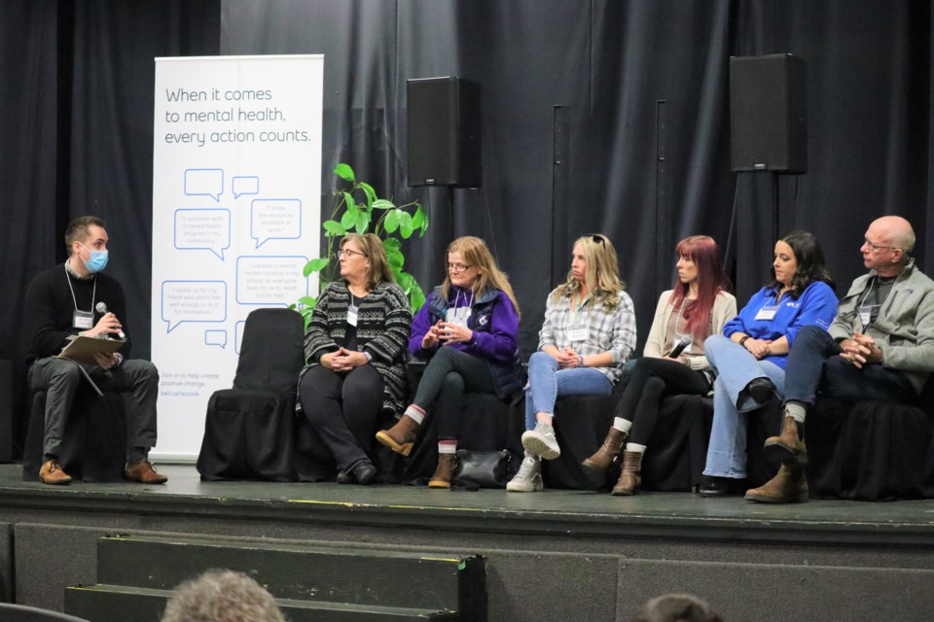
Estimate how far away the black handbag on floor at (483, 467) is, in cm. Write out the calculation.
Opposite edges: (456, 469), (512, 469)
Real span ≈ 22.4 cm
Span in the image = 512 − 456 = 56 px
Focal length ≈ 2150 px
Depth = focal length × real span ÷ span in the image = 2150 × 22.4 ÷ 56 = 860.0 cm
